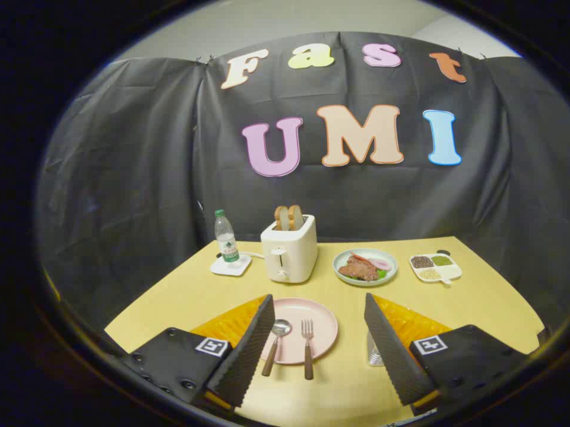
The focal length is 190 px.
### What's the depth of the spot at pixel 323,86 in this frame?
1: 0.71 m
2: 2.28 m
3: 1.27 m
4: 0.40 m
1: 0.71 m

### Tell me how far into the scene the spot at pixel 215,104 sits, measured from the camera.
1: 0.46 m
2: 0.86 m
2: 0.86 m

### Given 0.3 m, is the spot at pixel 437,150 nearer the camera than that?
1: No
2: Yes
1: No

